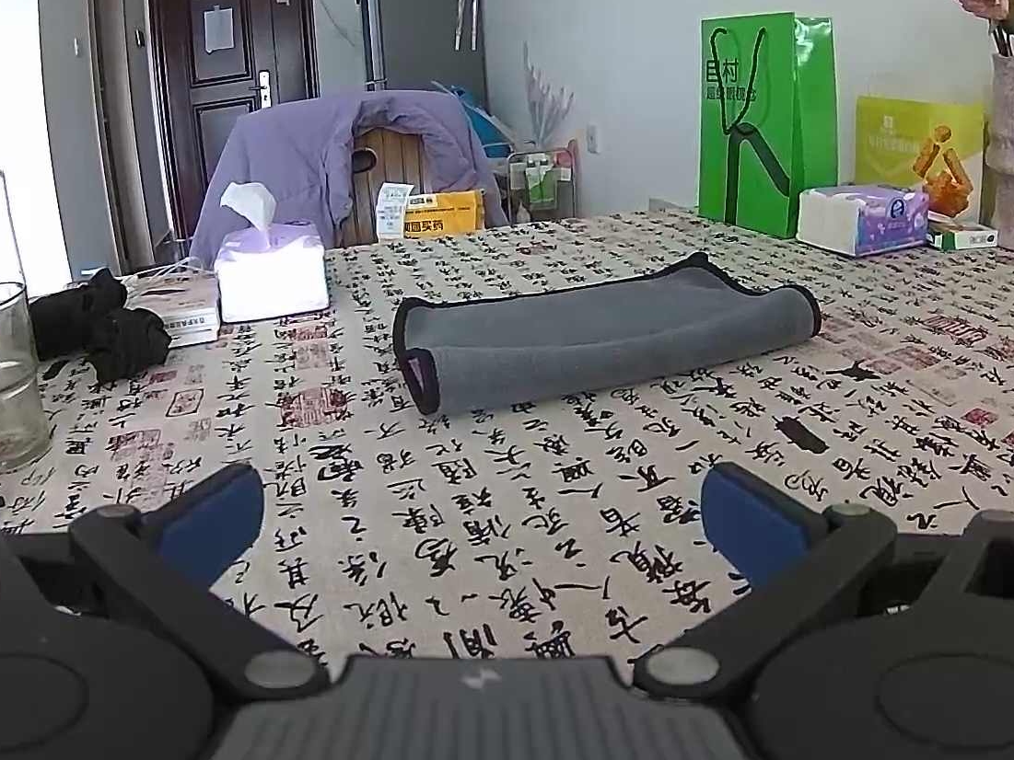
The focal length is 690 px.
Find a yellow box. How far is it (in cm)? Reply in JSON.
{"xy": [428, 213], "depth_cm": 105.7}
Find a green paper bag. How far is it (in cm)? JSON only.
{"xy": [765, 67], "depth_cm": 75.3}
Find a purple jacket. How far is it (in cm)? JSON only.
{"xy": [295, 150], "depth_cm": 119.5}
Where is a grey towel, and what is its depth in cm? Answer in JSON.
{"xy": [489, 353], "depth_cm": 42.2}
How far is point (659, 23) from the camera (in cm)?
166.2
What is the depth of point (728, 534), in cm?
11.5
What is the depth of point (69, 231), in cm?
263.6
